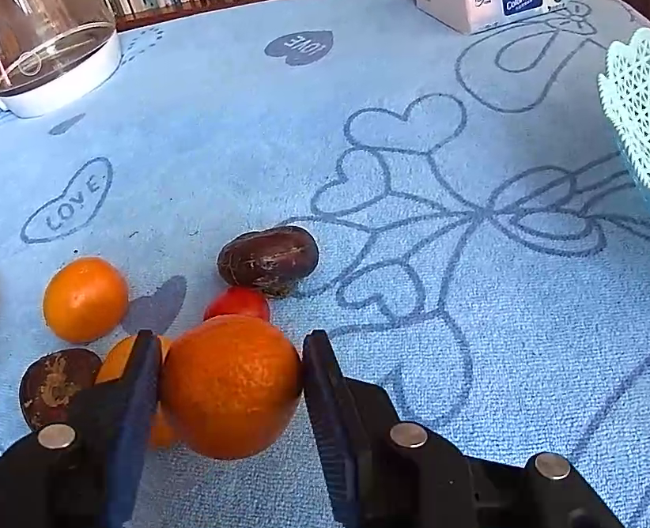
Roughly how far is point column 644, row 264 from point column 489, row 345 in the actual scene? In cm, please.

8.9cm

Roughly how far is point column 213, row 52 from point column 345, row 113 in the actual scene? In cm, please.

19.2cm

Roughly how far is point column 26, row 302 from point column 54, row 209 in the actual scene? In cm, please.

8.1cm

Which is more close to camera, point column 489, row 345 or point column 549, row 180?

point column 489, row 345

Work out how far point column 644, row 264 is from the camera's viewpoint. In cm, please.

18.7cm

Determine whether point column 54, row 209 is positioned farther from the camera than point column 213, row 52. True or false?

false

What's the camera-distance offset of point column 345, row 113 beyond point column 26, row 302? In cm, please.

7.2cm

